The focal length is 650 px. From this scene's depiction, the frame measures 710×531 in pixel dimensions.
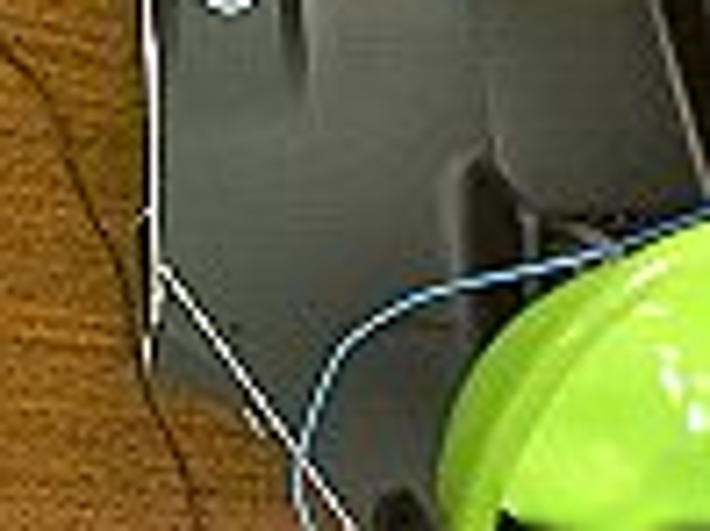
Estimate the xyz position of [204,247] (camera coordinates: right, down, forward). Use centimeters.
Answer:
(-9.6, -1.2, 40.9)

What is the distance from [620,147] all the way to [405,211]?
20.4cm

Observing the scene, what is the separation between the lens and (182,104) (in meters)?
0.410

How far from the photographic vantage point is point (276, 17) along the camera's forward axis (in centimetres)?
42.7

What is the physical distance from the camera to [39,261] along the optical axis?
0.673 metres

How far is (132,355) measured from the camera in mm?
656

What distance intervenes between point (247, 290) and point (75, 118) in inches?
14.72

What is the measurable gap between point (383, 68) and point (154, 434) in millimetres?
447

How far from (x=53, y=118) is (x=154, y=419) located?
0.330m

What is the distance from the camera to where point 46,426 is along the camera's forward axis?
667 millimetres

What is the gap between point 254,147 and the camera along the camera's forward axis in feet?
1.366

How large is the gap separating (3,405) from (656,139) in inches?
26.00

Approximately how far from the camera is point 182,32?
414mm

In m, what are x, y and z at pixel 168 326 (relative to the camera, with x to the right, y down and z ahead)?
(-0.116, 0.038, 0.402)

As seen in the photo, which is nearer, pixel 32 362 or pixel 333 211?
pixel 333 211

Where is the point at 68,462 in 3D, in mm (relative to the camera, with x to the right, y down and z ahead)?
(-298, 205, 669)

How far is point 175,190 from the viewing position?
407 millimetres

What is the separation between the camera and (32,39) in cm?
64.4

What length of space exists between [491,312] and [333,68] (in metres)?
0.192

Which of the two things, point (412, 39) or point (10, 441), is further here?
point (10, 441)
